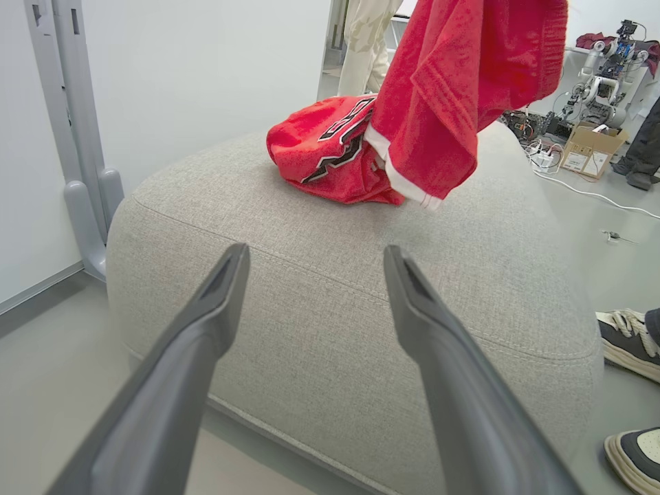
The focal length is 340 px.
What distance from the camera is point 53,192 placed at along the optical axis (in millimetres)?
511

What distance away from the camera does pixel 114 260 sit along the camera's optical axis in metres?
0.37

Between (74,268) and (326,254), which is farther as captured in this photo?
(74,268)

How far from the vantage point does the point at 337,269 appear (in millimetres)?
309

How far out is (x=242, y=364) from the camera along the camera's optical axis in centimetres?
34.5

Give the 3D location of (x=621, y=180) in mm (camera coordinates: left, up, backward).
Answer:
(-2186, 504, -2578)

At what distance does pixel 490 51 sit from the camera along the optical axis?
24.1 cm

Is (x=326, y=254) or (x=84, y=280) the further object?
(x=84, y=280)

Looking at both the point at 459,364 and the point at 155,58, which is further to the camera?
the point at 155,58

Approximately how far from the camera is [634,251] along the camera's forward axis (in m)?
1.54

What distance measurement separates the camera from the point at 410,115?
25.8cm

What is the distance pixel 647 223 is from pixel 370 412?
2348mm

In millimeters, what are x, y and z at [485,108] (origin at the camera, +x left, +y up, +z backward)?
(-121, 108, -263)

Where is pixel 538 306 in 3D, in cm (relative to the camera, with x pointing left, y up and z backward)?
(-18.2, -5.1, -30.4)

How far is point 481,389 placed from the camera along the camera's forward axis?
0.205 feet

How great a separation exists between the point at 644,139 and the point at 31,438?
3.39 meters

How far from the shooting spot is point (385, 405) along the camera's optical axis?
302 millimetres

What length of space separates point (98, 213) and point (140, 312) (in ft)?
1.13

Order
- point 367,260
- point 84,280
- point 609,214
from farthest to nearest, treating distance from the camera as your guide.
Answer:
point 609,214, point 84,280, point 367,260

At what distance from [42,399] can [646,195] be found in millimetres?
3240

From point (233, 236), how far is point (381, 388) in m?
0.20

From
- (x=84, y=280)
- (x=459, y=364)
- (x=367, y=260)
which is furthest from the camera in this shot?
(x=84, y=280)

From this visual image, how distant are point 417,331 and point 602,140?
126.78 inches
